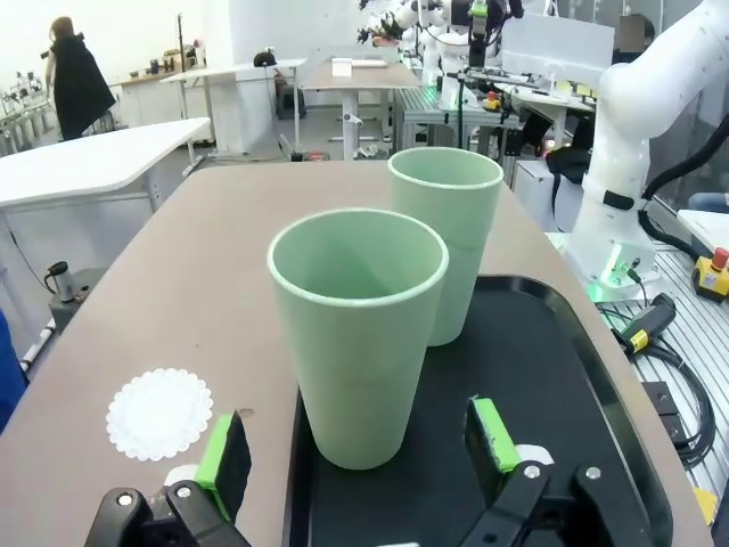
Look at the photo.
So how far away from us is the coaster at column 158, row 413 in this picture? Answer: It's about 30.1 centimetres away.
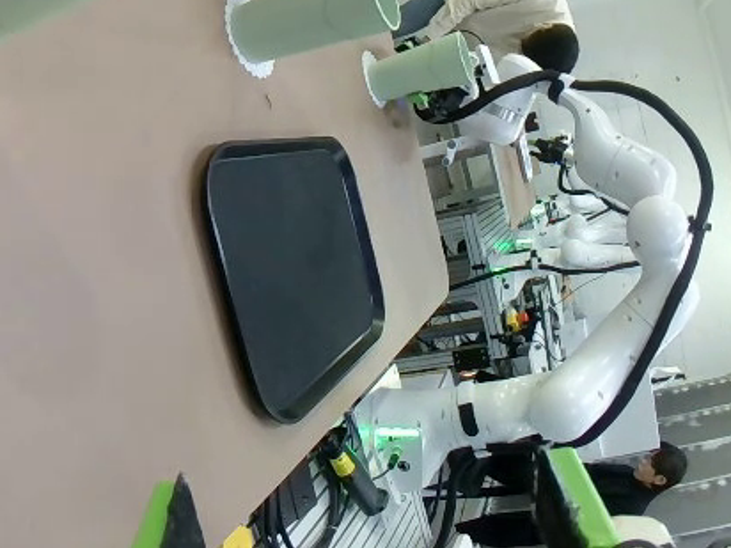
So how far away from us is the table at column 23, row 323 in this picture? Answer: It's about 33.2 centimetres away.
